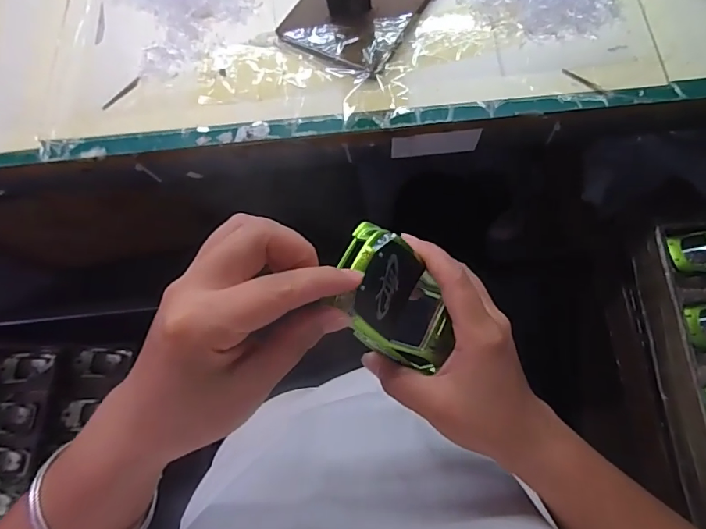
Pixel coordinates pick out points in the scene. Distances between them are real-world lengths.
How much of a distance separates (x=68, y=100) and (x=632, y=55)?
482 mm

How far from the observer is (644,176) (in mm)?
758

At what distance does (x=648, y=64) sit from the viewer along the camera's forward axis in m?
0.35

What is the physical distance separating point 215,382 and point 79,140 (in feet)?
0.98

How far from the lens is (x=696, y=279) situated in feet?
1.54

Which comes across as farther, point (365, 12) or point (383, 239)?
point (365, 12)

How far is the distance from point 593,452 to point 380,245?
0.19 meters

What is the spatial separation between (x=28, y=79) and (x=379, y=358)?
0.39 m

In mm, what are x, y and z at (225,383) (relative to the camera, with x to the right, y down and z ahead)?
(-50, 47, 202)

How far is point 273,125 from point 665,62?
335 millimetres

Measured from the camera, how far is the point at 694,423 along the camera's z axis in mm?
420

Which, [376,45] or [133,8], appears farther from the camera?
[133,8]

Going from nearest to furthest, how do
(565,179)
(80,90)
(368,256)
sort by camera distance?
(368,256) < (80,90) < (565,179)

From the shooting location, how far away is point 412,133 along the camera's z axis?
0.37m

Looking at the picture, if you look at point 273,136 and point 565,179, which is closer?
point 273,136

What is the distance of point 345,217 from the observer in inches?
23.74

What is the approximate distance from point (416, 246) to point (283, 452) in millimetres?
205

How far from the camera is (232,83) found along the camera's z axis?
392 mm

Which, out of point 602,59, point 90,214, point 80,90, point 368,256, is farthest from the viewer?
point 90,214

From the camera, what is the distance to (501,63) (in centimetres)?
36.6

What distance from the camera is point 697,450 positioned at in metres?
0.42

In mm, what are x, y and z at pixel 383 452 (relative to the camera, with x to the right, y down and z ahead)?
(26, 138, 366)

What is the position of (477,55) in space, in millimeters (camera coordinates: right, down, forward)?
(109, -182, 371)
